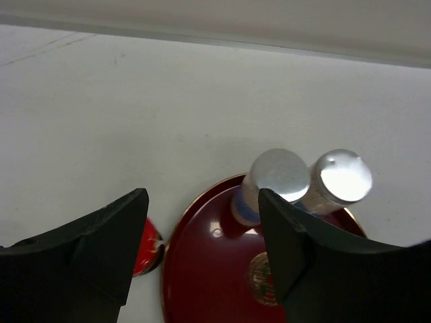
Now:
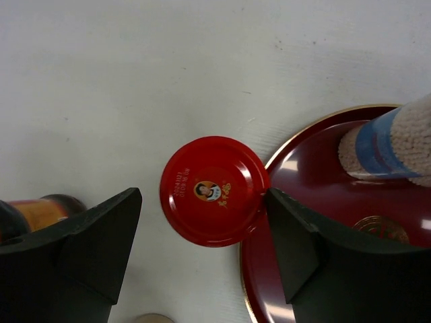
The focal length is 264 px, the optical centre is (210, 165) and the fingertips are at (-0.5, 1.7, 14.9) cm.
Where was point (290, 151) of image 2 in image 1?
[196, 211]
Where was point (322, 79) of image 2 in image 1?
[213, 158]
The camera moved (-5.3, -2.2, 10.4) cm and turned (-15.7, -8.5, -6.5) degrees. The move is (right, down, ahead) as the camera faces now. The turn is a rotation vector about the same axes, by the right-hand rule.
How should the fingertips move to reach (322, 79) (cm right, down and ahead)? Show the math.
Match in image 1: (213, 158)
Lens distortion: small
Corrected for the turn = (213, 158) rotated by (15.7, 8.5, 6.5) degrees = (259, 85)
Shift in x = 259 - 322 = -63 px
Pixels from centre = 259 - 210 = 49 px
Depth = (focal length * move right - pixels from centre * move ahead) / shift = (264 * (-5.3) - 49 * 10.4) / (-63) = (-1399.2 - 509.6) / (-63) = -1908.8 / (-63) = 30.3 cm
Right of the camera ~ 13.1 cm
Down from the camera ~ -10.0 cm
Offset = (right, down, depth) - fingertips = (13.1, -10.0, 30.3) - (-0.5, 1.7, 14.9) = (13.6, -11.7, 15.4) cm
Between the fingers? no
